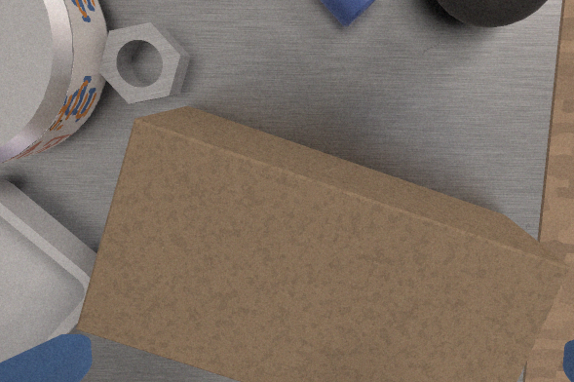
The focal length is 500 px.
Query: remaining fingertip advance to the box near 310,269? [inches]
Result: 2.1 in
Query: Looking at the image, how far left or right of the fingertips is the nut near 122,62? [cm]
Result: left by 7.4 cm
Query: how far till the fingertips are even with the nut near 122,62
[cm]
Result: 9.9 cm
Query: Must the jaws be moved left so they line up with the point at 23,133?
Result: yes
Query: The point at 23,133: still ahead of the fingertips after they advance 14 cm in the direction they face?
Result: no
